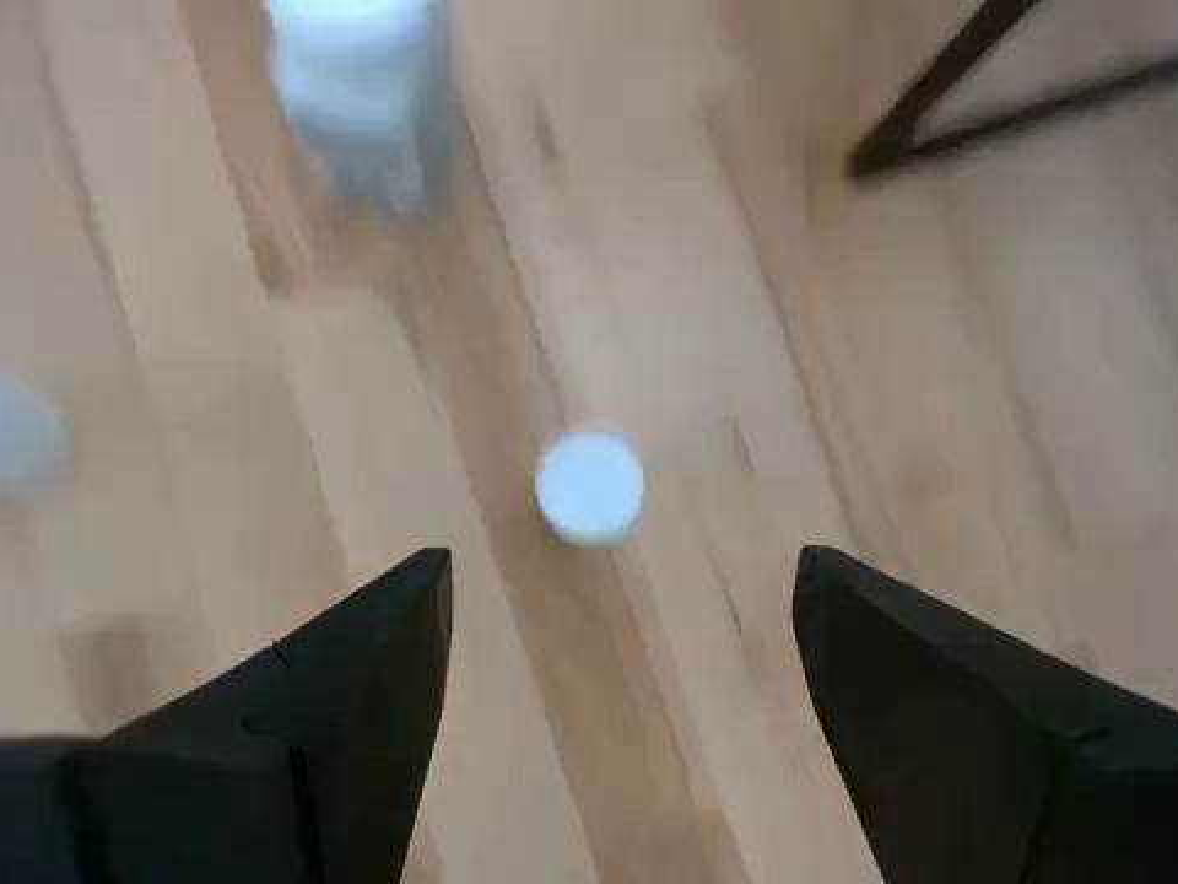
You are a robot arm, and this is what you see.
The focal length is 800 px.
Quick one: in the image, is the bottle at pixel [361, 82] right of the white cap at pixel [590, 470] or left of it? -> left
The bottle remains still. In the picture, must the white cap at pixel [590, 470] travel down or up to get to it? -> up
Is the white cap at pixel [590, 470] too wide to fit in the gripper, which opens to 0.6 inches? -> yes
